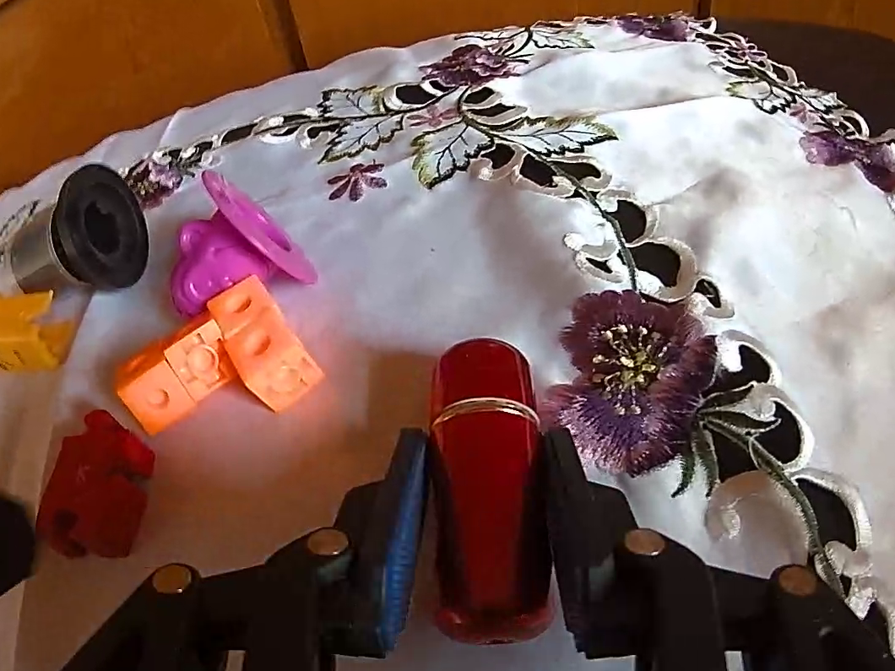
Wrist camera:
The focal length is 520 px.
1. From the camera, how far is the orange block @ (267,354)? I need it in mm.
138 millimetres
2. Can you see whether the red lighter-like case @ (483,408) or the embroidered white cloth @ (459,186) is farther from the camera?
the embroidered white cloth
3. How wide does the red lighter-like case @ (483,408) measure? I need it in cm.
2 centimetres
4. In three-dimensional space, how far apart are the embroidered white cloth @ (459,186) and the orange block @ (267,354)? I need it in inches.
4 inches
